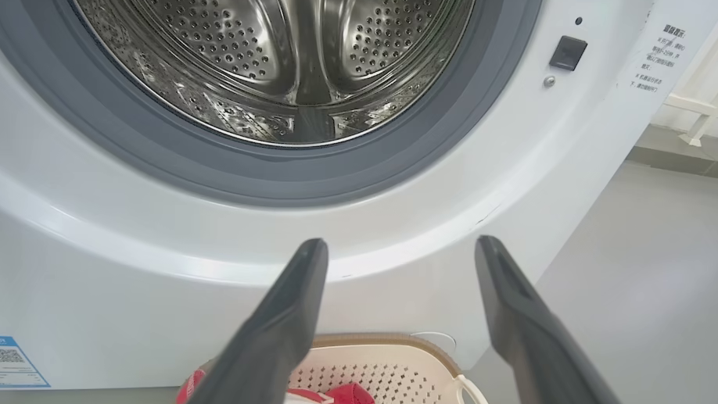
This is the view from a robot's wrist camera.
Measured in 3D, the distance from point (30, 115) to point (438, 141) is 27.2 cm.
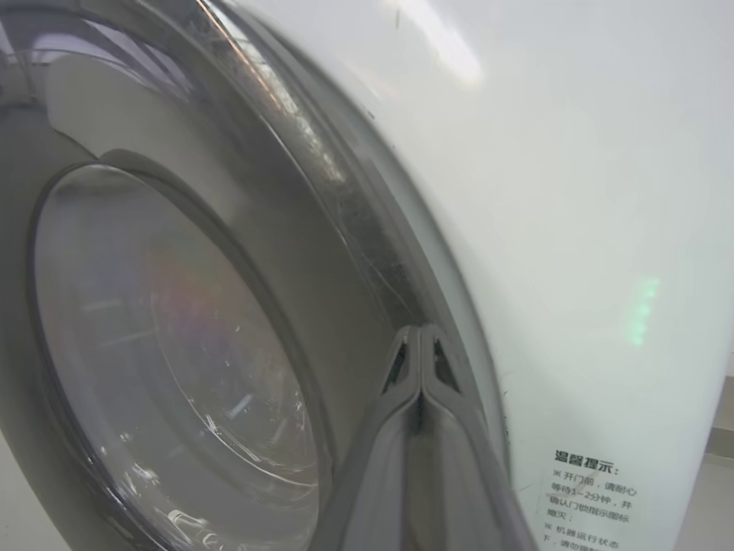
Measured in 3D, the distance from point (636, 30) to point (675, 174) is 3.7 cm.
